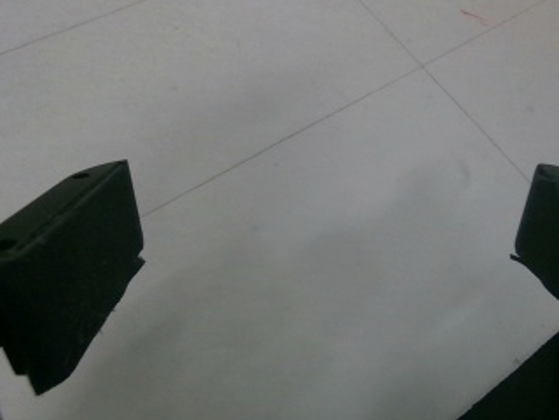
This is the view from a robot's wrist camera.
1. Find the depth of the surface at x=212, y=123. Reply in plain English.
The surface at x=212, y=123 sits about 147 mm away.
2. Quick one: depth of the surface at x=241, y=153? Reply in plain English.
It's about 142 mm away.
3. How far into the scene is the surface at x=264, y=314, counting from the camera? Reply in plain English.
I'd say 120 mm.
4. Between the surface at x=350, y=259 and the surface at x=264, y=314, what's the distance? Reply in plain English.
Somewhere around 33 mm.
